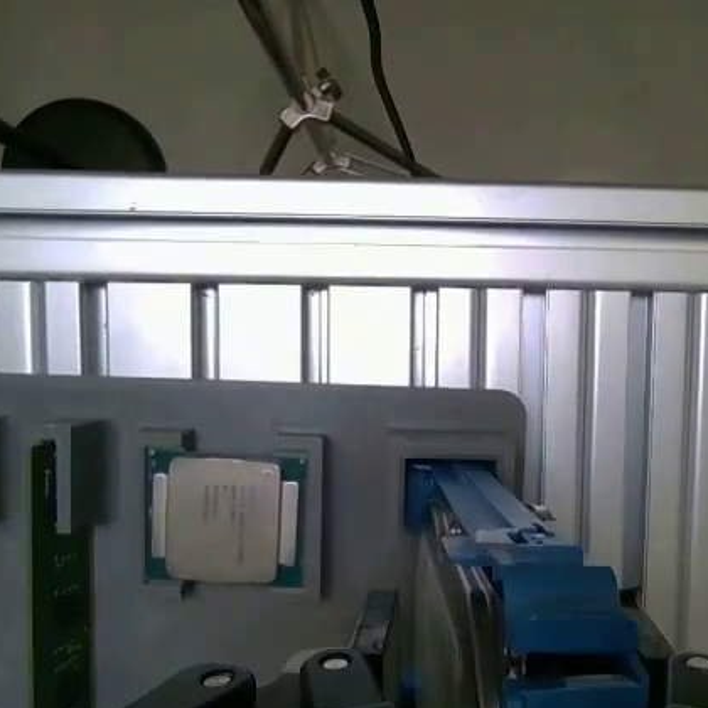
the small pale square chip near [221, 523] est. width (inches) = 1.5
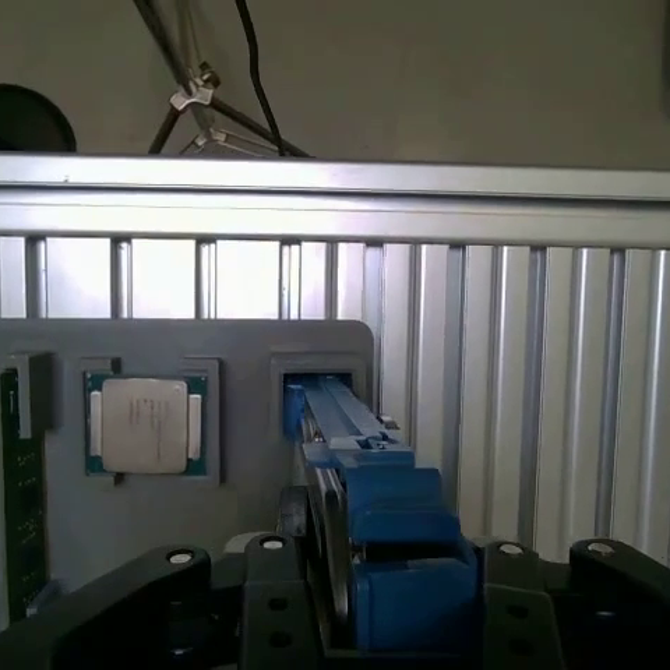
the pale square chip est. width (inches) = 1.5
